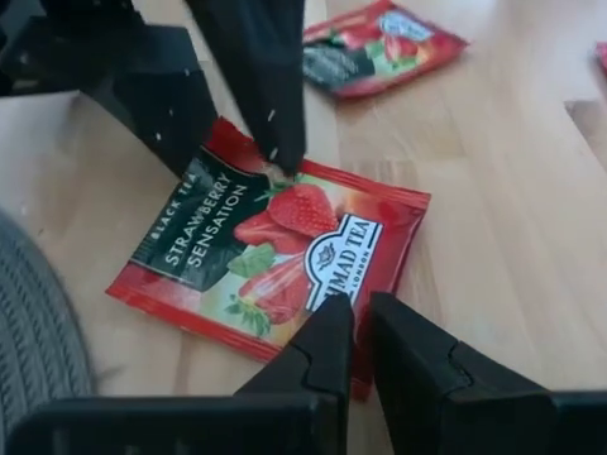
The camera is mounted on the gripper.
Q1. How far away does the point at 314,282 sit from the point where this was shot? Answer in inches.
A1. 4.7 in or so.

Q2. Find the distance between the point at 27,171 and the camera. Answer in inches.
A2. 6.5 in from the camera.

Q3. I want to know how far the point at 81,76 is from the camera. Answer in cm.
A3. 14.3 cm or so.

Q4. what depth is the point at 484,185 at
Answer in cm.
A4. Maybe 15.0 cm.

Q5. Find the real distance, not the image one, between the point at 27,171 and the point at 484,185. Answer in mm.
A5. Around 178 mm, point to point.

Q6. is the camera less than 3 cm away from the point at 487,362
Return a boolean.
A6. false

